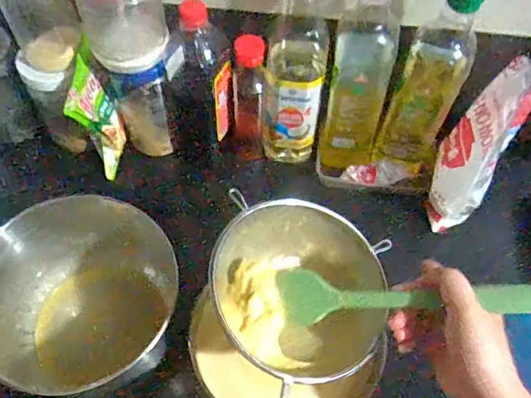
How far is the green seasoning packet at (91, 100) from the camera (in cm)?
67.7
